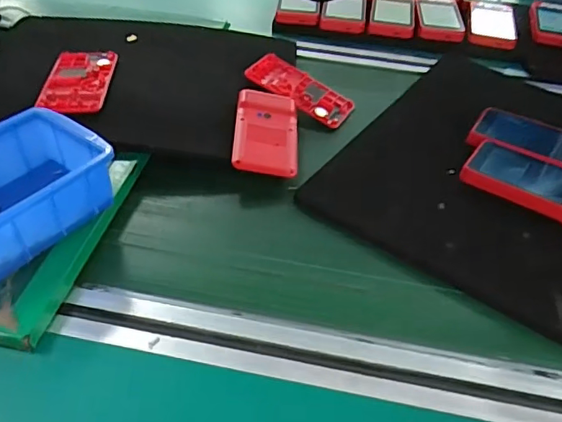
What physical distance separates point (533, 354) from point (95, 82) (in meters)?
0.467

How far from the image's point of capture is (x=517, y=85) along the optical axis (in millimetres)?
607

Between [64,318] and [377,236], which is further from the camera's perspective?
[377,236]

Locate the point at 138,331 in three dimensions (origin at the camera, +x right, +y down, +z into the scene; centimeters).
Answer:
(-10.0, 8.5, 34.7)

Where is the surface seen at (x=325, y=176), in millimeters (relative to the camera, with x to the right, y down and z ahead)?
(43, -33, 475)

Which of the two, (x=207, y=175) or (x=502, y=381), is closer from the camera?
(x=502, y=381)

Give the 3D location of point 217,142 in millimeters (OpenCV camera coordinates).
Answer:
(-60, -65, 470)

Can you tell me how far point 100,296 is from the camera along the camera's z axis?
1.224 ft

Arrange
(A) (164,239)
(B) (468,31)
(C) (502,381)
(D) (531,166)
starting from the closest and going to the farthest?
(C) (502,381), (A) (164,239), (D) (531,166), (B) (468,31)

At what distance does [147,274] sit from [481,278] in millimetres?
267

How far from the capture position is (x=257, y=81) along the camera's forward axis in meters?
0.557

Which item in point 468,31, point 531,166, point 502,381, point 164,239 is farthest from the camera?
point 468,31

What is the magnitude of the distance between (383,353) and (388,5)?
573mm

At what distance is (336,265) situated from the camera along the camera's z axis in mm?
413

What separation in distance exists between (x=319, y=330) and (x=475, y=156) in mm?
244

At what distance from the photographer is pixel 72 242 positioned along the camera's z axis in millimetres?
375

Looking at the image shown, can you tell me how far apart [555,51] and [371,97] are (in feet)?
1.055

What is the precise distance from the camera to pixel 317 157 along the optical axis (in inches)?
19.49

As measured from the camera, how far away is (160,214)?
43.8cm

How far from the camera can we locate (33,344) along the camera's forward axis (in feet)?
1.071

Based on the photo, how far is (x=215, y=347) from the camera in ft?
1.125

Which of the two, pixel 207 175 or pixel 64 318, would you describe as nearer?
pixel 64 318

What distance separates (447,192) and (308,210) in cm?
13.0
